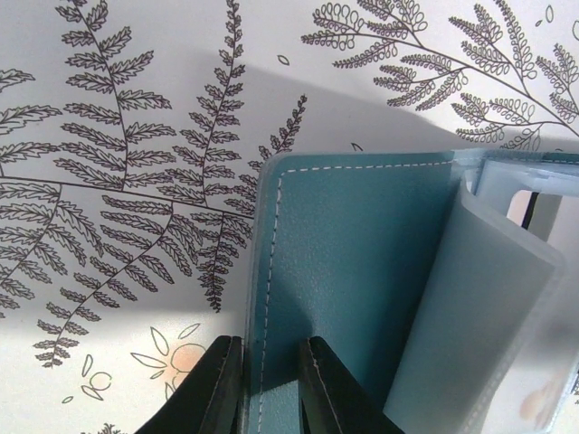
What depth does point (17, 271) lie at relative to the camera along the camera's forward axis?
0.087m

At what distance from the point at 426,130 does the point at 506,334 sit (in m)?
0.056

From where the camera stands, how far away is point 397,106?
107 millimetres

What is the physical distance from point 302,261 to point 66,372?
0.070 m

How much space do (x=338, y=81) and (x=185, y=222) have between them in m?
0.052

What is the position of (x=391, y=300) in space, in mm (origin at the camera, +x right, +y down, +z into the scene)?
(28, 24, 112)

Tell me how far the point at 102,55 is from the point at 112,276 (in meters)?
0.051

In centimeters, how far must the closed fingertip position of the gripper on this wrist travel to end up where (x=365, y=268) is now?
3.2

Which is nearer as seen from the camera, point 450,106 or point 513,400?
point 450,106

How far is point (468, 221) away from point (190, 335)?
81 mm

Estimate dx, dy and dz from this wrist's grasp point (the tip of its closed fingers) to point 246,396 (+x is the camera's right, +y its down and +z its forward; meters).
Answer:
(-0.006, 0.010, 0.001)

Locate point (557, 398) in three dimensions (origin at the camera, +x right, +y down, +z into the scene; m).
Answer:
(0.097, 0.066, 0.147)

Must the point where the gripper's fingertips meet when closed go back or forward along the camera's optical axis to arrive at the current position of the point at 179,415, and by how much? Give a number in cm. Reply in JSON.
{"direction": "back", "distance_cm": 3.7}

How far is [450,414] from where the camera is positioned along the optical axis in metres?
0.109

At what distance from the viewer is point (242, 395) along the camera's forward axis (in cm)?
9.3

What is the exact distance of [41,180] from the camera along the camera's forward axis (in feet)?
0.270

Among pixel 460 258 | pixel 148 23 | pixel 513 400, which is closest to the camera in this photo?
pixel 148 23

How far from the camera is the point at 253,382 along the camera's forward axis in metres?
0.095

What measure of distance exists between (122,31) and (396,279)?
0.299 feet

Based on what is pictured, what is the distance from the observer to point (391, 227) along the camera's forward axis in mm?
103

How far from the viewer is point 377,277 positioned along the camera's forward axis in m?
0.106

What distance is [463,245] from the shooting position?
10.5 cm

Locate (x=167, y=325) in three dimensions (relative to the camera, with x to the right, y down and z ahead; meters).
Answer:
(-0.033, 0.030, 0.105)

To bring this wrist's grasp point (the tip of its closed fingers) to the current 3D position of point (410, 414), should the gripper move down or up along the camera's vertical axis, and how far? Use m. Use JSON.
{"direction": "down", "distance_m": 0.025}

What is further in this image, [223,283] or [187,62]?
[223,283]

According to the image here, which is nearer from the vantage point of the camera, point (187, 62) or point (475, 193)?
point (187, 62)

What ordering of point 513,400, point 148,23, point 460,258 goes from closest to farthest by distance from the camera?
1. point 148,23
2. point 460,258
3. point 513,400
